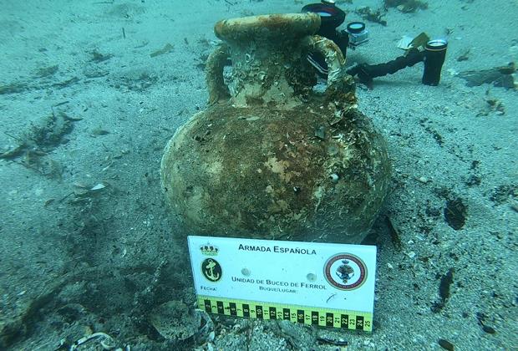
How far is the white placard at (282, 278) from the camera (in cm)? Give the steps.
Opposite edges: (192, 277), (374, 287)
True span ≈ 25.4 cm
Apparent span = √((374 - 192)² + (287 - 277)²) = 182 px
Focal length ≈ 370 px
Distance = focal length · true span / apparent span = 370 · 25.4 / 182 = 51.6 cm
